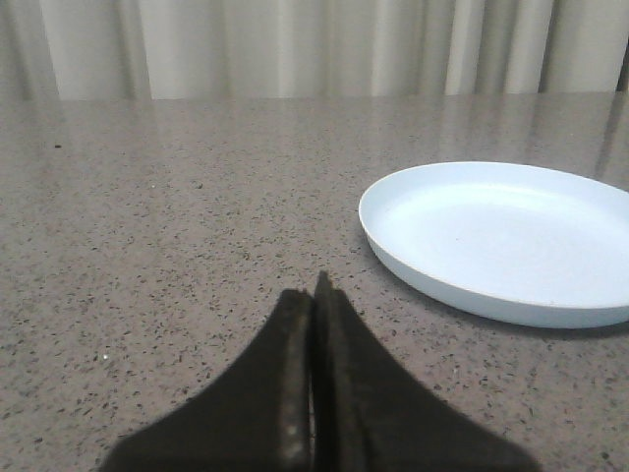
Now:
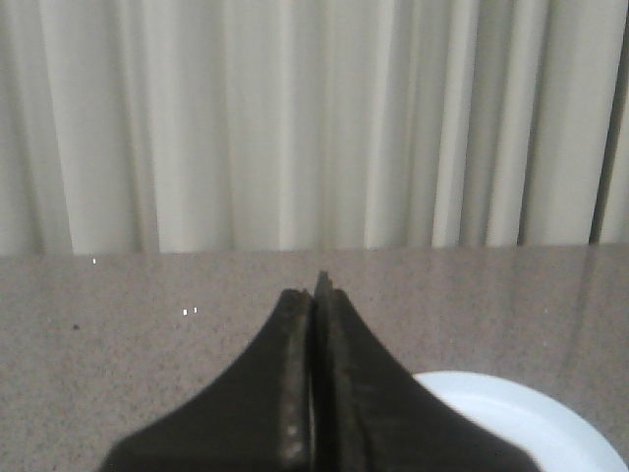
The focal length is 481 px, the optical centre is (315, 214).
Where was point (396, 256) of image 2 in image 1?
[406, 99]
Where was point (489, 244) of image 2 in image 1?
[509, 89]
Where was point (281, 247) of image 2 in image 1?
[281, 93]
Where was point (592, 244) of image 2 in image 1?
[620, 91]
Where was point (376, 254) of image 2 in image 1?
[385, 98]
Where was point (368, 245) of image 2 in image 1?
[375, 91]
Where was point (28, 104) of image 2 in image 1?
out of view
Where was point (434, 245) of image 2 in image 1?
[448, 90]
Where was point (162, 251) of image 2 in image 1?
[154, 98]
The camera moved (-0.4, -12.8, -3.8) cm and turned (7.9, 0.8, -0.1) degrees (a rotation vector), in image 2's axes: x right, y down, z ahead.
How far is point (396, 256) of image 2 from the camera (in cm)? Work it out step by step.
In image 1: (406, 99)
Lens distortion: small
Without the rotation = (406, 99) rotated by (-7.9, -0.8, 0.1) degrees = (397, 168)
Disparity in y = 168 - 256 = -88 px
Pixels from centre = 168 - 214 = -46 px
Depth = (focal length * move down - pixels from centre * move ahead) / disparity = (481 * (-12.8) - (-46) * (-3.8)) / (-88) = (-6156.8 - 174.8) / (-88) = -6331.6 / (-88) = 72.0 cm
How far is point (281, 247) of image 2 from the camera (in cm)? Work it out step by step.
In image 1: (281, 93)
Lens distortion: small
Without the rotation = (281, 93) rotated by (-7.9, -0.8, 0.1) degrees = (275, 161)
Disparity in y = 161 - 247 = -86 px
Pixels from centre = 161 - 214 = -53 px
Depth = (focal length * move down - pixels from centre * move ahead) / disparity = (481 * (-12.8) - (-53) * (-3.8)) / (-86) = (-6156.8 - 201.4) / (-86) = -6358.2 / (-86) = 73.9 cm
